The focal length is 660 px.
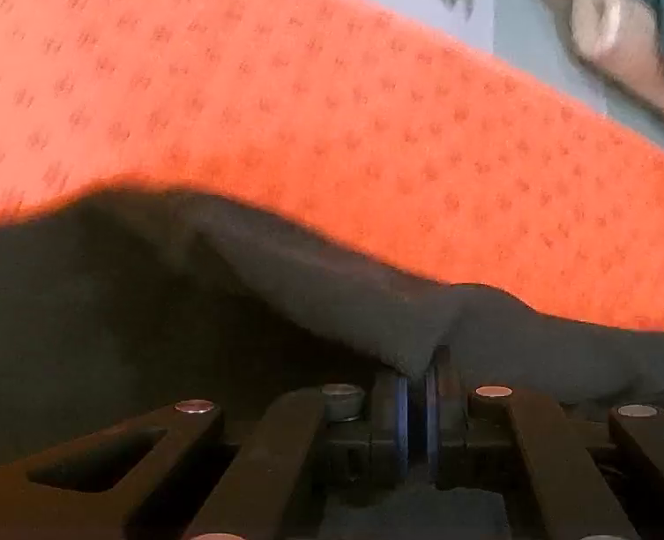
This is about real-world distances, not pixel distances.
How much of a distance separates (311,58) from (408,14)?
0.084 m

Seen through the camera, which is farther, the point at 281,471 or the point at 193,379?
the point at 193,379

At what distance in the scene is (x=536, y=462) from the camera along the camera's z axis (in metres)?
0.080

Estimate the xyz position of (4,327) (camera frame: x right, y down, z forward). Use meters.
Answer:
(-0.117, 0.023, 0.215)

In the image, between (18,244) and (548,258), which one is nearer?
(18,244)

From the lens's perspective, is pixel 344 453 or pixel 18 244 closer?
pixel 344 453

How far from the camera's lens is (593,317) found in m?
0.346

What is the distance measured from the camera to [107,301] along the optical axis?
232 millimetres

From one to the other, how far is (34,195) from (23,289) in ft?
0.136

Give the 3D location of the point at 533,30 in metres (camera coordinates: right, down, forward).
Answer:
(0.137, -0.165, 0.421)

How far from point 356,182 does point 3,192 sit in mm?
160

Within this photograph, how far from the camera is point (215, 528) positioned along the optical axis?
6.8cm

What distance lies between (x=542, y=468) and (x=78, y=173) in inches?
8.87

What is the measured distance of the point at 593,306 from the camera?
1.142ft

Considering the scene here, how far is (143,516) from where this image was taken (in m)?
0.072

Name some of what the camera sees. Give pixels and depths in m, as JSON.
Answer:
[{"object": "dark garment", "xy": [115, 294], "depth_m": 0.233}, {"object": "orange mat", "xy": [160, 48], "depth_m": 0.289}]

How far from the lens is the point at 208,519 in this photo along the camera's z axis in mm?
70

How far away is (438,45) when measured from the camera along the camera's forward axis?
1.211ft
